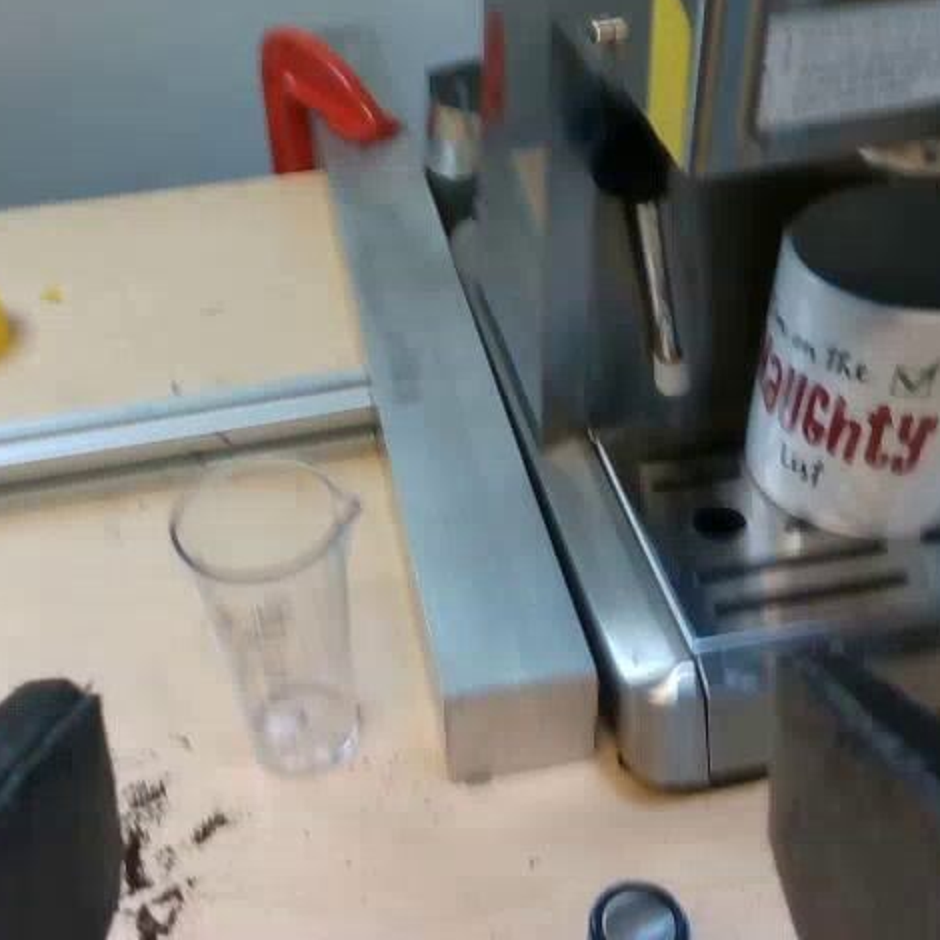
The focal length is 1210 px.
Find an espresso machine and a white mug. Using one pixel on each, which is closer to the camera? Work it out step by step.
Espresso machine: pixel (665, 119), depth ≈ 28.3 cm
White mug: pixel (897, 351), depth ≈ 36.2 cm
Comparison: 28.3 < 36.2
Closer: espresso machine
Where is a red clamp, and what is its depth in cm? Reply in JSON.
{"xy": [309, 81], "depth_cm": 69.0}
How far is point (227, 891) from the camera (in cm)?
39.5
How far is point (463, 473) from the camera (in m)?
0.461
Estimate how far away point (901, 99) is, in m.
0.269
